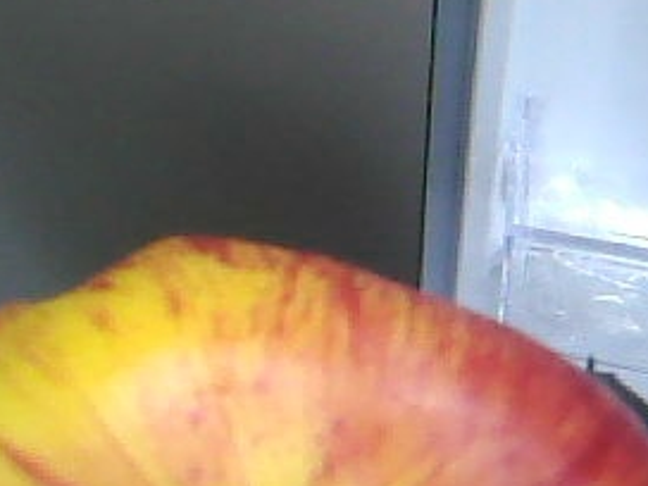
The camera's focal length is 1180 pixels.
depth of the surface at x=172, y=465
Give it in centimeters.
Roughly 8.4 centimeters.
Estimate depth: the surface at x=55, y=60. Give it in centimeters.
168.8 centimeters or so.
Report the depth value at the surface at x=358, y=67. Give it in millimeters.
Depth: 1660 millimeters.
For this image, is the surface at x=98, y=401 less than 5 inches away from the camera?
Yes
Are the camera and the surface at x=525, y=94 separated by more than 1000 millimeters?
No
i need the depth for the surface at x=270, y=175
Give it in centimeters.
Looks like 152.8 centimeters.
